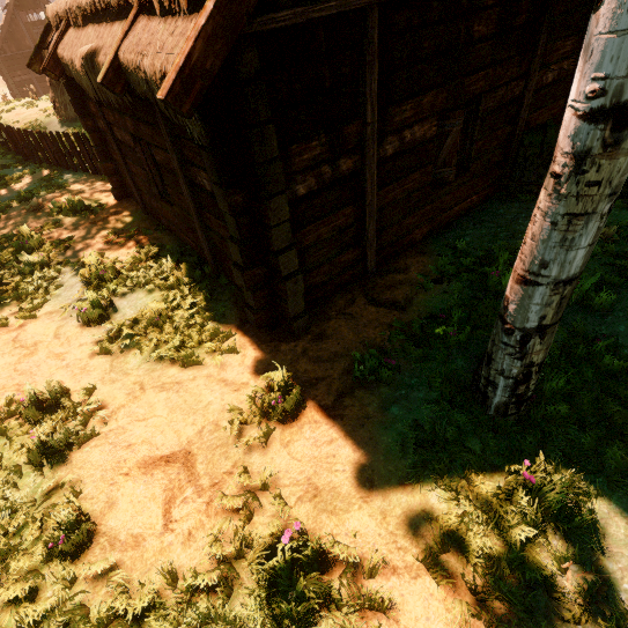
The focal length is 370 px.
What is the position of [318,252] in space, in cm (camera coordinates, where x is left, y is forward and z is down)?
(-6, 552, -90)

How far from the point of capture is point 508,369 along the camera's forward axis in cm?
379

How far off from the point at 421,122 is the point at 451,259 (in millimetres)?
2289

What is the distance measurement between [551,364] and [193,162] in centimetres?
549

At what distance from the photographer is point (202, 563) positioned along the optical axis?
135 inches

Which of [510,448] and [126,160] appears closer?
[510,448]

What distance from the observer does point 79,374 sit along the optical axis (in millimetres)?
5461

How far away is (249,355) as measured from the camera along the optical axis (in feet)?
17.7

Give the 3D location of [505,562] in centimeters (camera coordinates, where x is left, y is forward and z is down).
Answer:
(-165, 321, 215)

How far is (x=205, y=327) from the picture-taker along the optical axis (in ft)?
19.2

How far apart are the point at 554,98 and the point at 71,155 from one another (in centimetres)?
1439

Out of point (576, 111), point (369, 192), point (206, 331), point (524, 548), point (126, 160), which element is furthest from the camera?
point (126, 160)

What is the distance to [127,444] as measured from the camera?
4.47 m

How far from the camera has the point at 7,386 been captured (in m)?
5.42

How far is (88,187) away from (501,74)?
1147 centimetres

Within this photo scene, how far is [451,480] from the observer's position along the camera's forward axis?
3.78 metres

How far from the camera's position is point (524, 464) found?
12.5 ft

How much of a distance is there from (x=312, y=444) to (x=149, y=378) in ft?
8.64

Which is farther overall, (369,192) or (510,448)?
(369,192)

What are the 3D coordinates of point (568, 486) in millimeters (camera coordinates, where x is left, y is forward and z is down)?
(-2387, 3548, 1627)

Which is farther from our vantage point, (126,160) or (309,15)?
(126,160)

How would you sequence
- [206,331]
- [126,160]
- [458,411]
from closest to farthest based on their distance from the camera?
1. [458,411]
2. [206,331]
3. [126,160]

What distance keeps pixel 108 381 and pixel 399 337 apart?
4284mm
